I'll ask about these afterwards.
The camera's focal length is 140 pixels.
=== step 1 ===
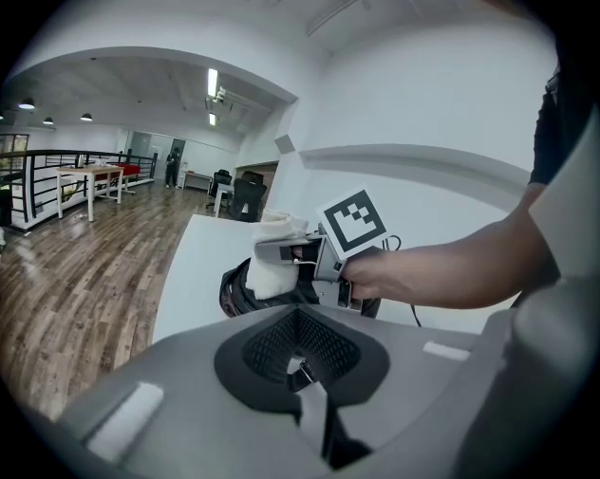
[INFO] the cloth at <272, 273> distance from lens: 8.8 in
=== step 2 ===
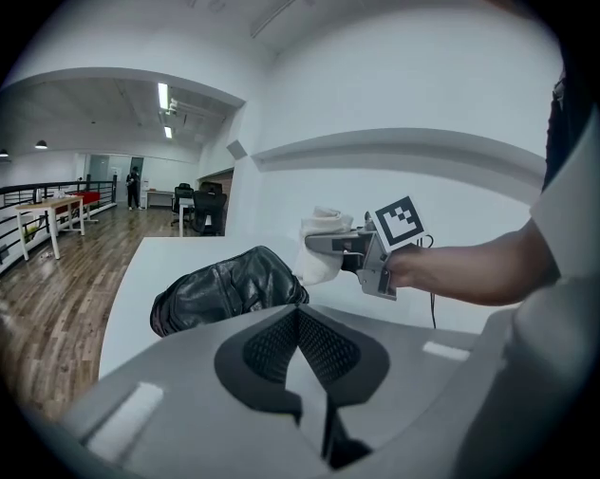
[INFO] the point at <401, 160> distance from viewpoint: 24.1 in
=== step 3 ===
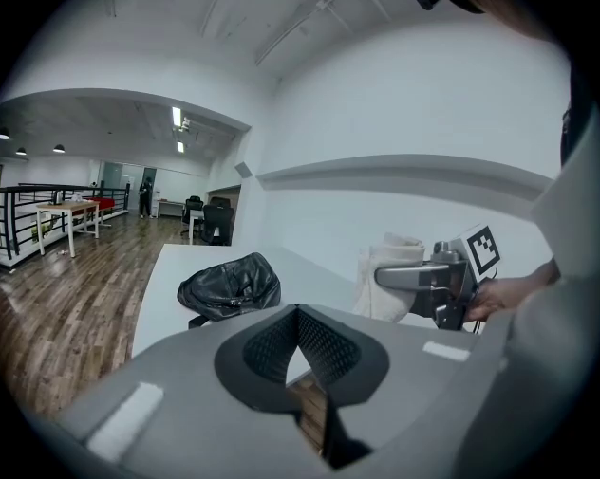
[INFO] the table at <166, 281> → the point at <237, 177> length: 95.8 in
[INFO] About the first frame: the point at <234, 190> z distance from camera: 80.9 in
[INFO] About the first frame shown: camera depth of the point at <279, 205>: 63.7 in
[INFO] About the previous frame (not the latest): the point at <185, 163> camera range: 164.3 in
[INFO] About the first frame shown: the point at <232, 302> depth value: 9.6 in
